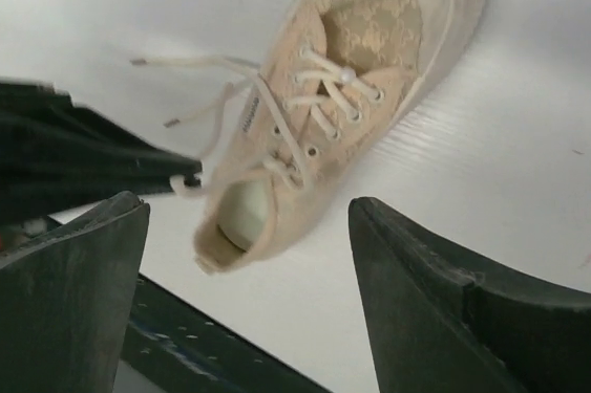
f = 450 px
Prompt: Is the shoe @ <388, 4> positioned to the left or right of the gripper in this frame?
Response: right

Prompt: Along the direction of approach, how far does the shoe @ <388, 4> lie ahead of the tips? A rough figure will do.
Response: 12 centimeters

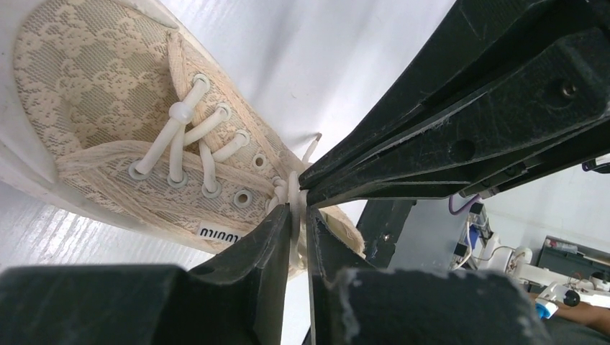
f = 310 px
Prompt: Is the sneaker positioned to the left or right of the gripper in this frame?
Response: left

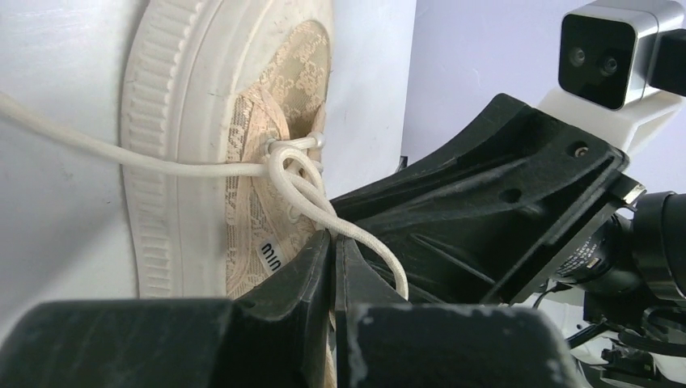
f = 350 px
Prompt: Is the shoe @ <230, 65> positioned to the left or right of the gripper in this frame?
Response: left

